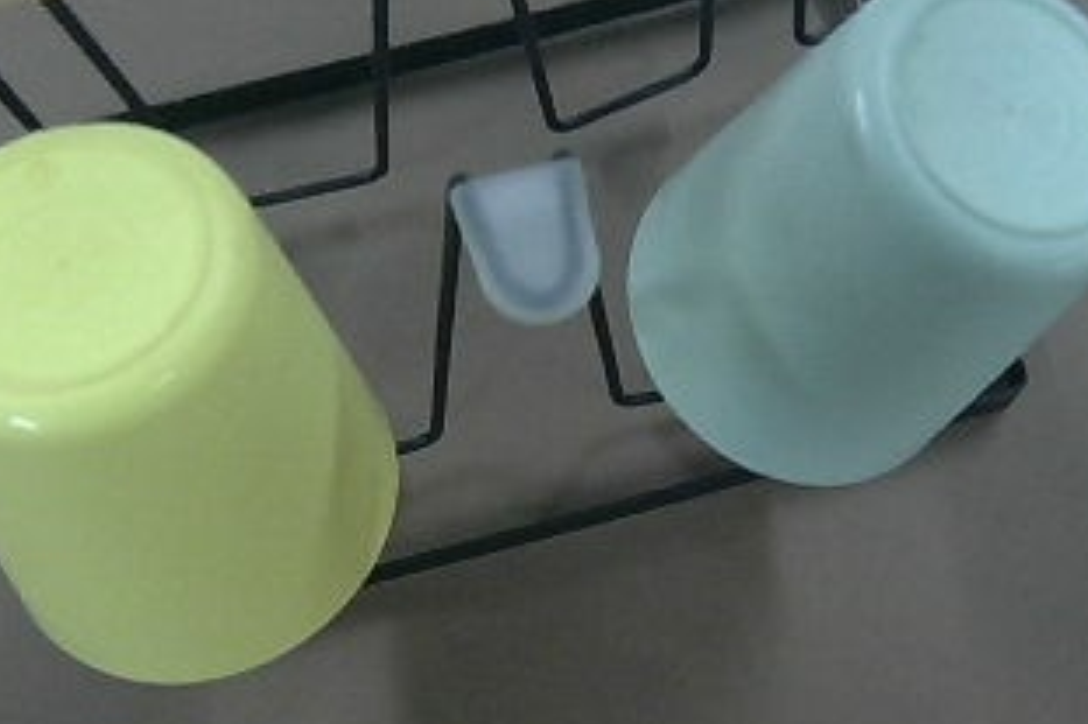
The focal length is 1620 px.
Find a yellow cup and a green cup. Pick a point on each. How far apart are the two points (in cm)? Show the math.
Yellow cup: pixel (152, 403), depth ≈ 23.1 cm
Green cup: pixel (897, 229), depth ≈ 23.7 cm
Gap across the image ≈ 11.0 cm
Depth gap = 23.7 - 23.1 = 0.6 cm
Total distance = sqrt(gap across the image^2 + depth gap^2) = sqrt(11.0^2 + 0.6^2) = 11.0 cm
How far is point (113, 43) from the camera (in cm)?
45.3
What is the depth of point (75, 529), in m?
0.243
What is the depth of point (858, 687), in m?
0.396
